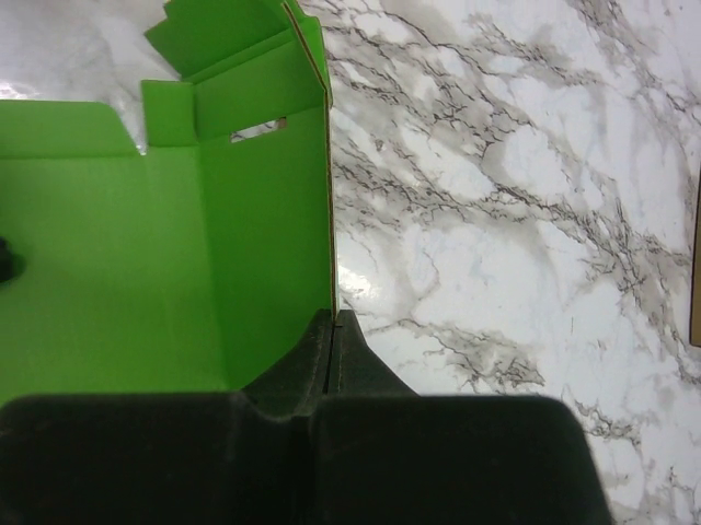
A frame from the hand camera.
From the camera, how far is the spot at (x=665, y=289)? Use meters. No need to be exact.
~0.37 meters
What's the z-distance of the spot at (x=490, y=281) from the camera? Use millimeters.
~278 millimeters
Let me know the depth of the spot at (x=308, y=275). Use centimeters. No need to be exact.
~16 centimeters
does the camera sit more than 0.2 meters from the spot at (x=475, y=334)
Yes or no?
Yes
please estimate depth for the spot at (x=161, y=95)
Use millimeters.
~181 millimeters
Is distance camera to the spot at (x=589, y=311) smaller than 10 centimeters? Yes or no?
No
